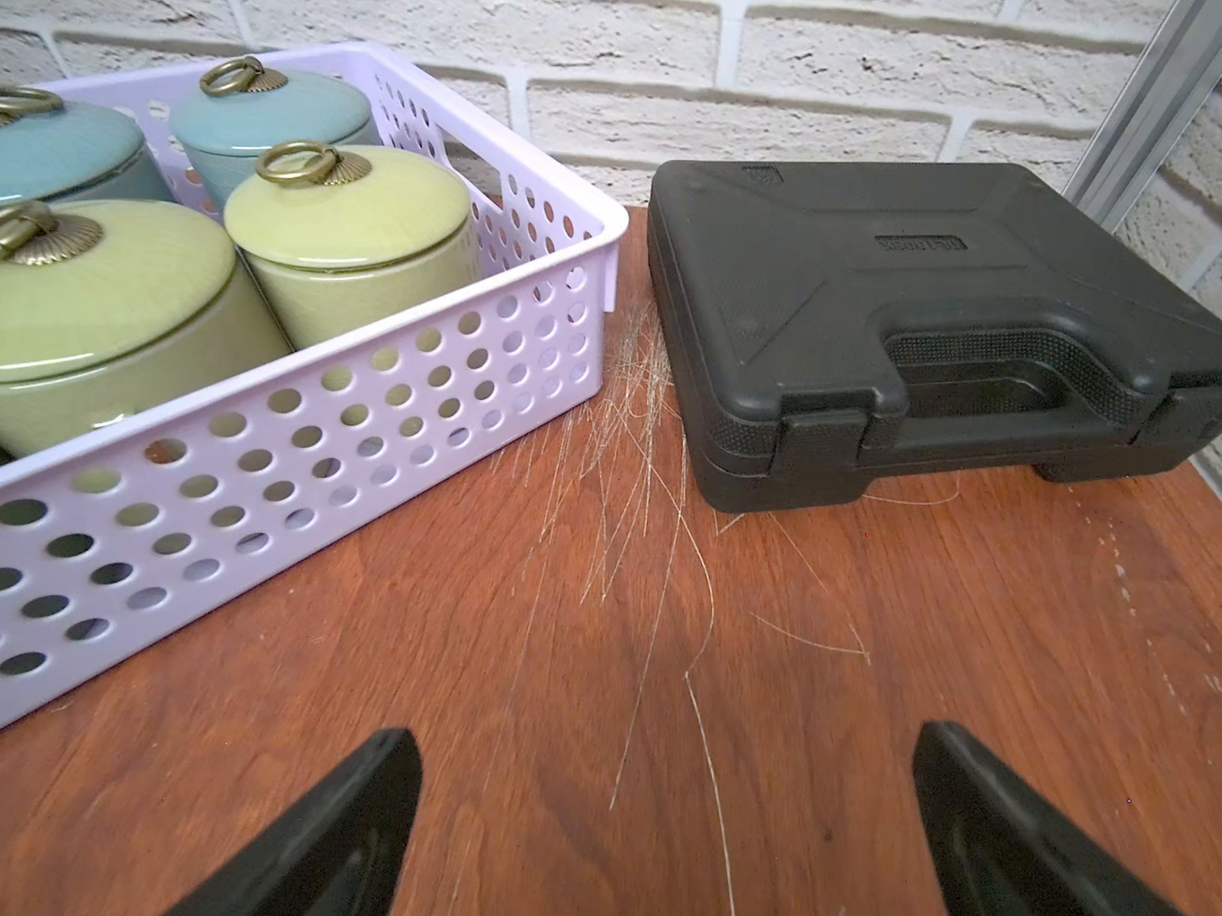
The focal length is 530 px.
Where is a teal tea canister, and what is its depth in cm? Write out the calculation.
Location: (255, 107)
Opposite edges: (185, 150), (347, 84)
Apparent size = sqrt((347 - 185)**2 + (150 - 84)**2) = 175 px
Physical size ~ 7.6 cm
Depth = focal length * physical size / apparent size = 530 * 7.6 / 175 = 23.0 cm
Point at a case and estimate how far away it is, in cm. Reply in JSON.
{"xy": [905, 319], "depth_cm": 20.9}
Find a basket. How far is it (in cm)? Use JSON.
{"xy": [110, 536], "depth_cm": 14.3}
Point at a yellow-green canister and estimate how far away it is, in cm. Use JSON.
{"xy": [348, 221], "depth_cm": 17.4}
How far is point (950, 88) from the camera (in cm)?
36.1
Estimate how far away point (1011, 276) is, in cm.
23.2
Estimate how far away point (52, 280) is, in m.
0.146
